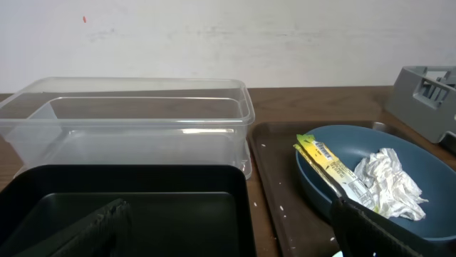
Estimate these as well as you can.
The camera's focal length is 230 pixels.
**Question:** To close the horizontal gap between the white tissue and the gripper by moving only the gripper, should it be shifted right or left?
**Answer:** right

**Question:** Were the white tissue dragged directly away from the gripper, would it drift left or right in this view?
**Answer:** right

